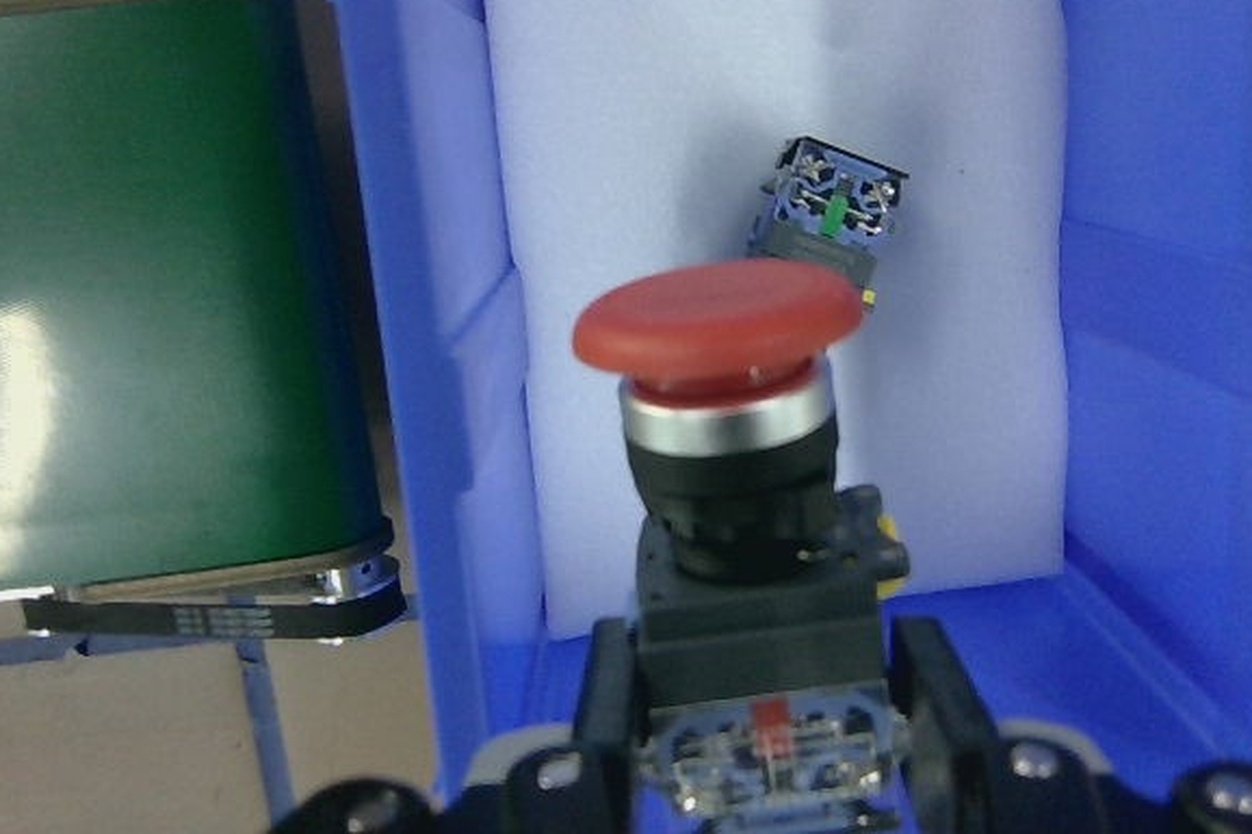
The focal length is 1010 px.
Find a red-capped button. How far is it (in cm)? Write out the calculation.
Location: (741, 323)
Edges: (575, 346), (861, 310)
Span in the image = √((861 - 575)² + (346 - 310)²) = 288 px
Physical span ≈ 4.5 cm
Distance = focal length · physical span / span in the image = 1010 · 4.5 / 288 = 15.8 cm
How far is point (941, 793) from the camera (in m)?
0.106
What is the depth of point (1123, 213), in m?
0.290
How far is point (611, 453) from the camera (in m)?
0.321
